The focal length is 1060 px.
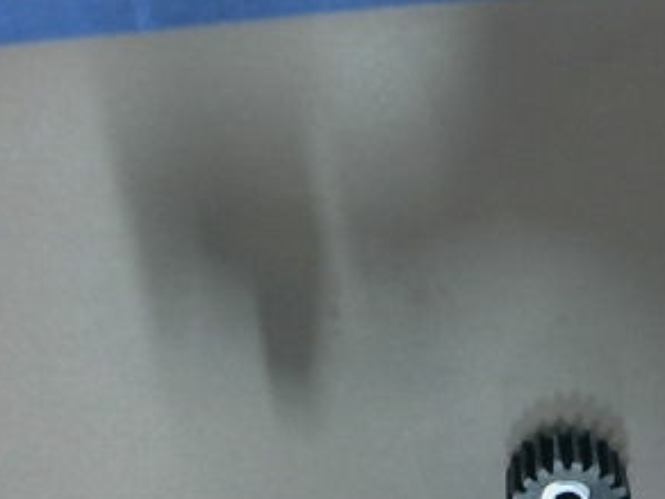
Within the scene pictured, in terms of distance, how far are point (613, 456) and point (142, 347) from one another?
8.5 centimetres

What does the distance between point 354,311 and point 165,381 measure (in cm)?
3.7

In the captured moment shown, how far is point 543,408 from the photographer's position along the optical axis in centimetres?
18.6

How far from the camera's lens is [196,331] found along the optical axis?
0.191m

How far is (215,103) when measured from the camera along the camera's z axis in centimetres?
17.5

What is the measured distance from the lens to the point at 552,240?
0.574ft

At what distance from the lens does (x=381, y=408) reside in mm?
191

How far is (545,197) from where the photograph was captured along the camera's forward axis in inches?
6.79

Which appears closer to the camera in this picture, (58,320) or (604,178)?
(604,178)

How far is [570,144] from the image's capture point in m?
0.169

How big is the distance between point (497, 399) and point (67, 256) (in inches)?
3.10

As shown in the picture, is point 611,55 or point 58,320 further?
point 58,320

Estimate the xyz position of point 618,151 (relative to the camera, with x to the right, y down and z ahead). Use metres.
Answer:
(0.046, -0.016, 0.168)

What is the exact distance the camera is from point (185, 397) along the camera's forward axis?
0.642 ft

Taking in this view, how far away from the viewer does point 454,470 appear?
19.3 cm

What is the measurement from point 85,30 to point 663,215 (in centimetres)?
9.9

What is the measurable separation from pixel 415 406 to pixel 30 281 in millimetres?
71

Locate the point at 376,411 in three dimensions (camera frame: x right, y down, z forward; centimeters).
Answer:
(0.8, 2.9, 19.1)

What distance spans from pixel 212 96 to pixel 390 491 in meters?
0.078

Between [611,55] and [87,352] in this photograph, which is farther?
[87,352]

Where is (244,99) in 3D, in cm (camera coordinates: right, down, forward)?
(-1.4, -2.5, 17.4)
